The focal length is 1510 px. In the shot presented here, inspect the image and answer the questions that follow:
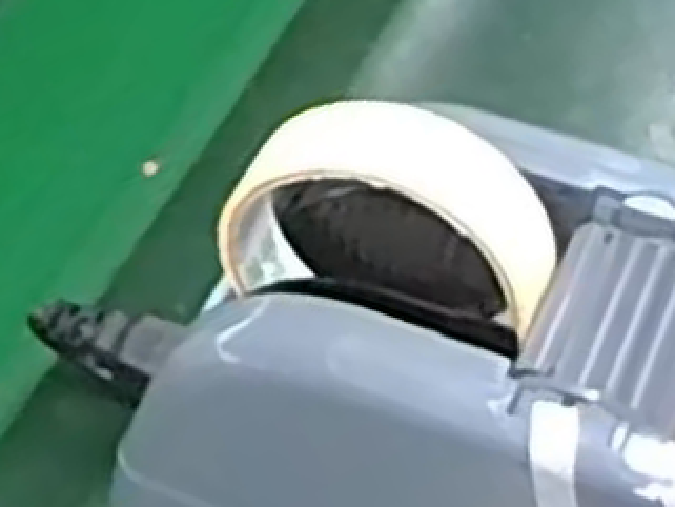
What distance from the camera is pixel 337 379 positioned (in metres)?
0.384

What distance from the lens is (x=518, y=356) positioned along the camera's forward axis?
0.377m

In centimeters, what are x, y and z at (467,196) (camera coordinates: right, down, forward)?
(3.2, -1.4, 37.6)

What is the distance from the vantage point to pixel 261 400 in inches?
15.73

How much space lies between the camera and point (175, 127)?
23.95 inches

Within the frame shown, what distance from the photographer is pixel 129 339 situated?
474mm

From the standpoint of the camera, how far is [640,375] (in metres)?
0.378

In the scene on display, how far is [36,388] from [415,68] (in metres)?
0.219

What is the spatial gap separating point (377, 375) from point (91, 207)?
0.748 feet

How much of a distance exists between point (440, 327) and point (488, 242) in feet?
0.079

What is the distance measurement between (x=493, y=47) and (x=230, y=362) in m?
0.290

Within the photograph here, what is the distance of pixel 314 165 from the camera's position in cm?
37.9

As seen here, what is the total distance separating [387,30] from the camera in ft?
2.142

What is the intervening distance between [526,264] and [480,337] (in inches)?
0.86

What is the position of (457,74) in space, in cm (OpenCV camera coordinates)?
(5.0, -7.5, 63.7)

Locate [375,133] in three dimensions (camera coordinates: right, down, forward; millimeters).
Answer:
(9, -30, 380)

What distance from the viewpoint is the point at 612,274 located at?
39.8 cm
